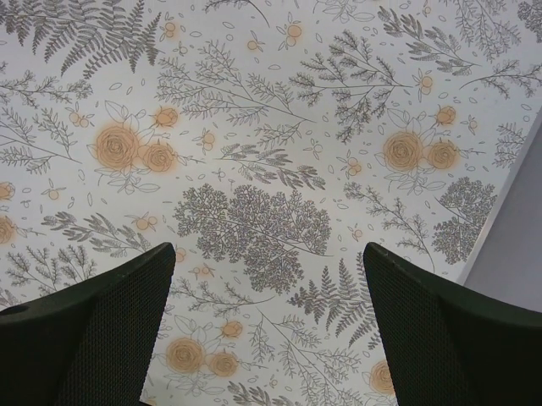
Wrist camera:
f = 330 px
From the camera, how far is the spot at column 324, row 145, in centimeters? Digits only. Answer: 32.6
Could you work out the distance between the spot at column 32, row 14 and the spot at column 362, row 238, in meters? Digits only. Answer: 0.378
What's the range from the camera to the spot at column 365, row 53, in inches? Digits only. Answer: 12.6
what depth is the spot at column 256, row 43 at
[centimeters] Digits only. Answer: 31.5
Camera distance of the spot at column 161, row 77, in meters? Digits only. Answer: 0.313
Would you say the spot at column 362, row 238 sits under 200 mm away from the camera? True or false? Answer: false
